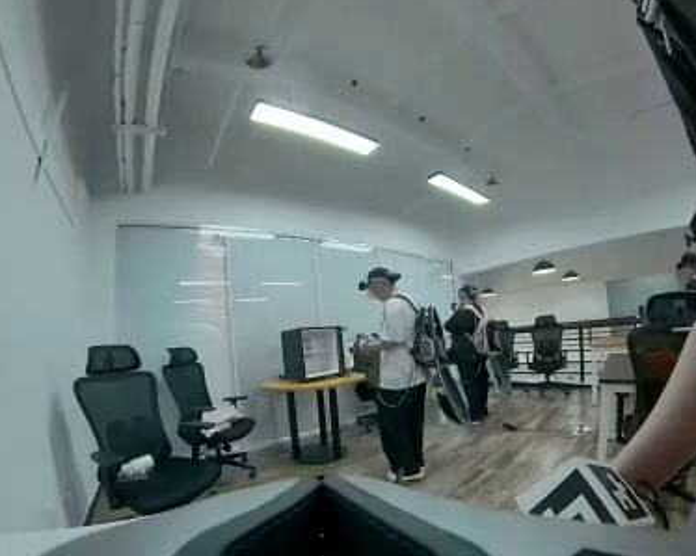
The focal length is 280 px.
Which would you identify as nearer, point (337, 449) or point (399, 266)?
point (337, 449)

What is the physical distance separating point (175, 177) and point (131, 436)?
259.4 cm

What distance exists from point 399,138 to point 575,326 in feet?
12.92

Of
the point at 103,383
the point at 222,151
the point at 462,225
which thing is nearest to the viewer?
the point at 103,383

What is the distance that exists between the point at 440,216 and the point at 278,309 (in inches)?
157.10

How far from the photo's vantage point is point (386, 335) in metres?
1.95

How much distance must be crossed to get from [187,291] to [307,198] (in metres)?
1.96

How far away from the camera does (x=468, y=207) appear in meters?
5.46

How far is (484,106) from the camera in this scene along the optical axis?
3.34 m

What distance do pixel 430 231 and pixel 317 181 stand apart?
2.50m

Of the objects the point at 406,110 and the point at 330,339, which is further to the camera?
the point at 406,110

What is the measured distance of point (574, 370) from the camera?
3959 millimetres

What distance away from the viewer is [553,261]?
15.646 feet

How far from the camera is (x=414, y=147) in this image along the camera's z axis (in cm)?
376.1

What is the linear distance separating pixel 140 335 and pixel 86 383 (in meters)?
1.18

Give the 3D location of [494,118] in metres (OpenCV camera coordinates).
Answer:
(1.939, -2.192, 3.519)

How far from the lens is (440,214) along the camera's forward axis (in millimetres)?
5623

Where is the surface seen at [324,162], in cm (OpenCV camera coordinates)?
(-29.4, -158.9, 385.9)

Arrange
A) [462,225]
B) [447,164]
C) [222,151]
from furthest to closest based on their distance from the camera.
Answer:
[462,225]
[447,164]
[222,151]

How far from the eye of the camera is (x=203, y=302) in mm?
2606

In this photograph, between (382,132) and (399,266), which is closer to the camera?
(382,132)

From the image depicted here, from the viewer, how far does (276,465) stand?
2.13m

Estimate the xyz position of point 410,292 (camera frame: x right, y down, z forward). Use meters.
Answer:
(1.014, 0.224, 4.589)
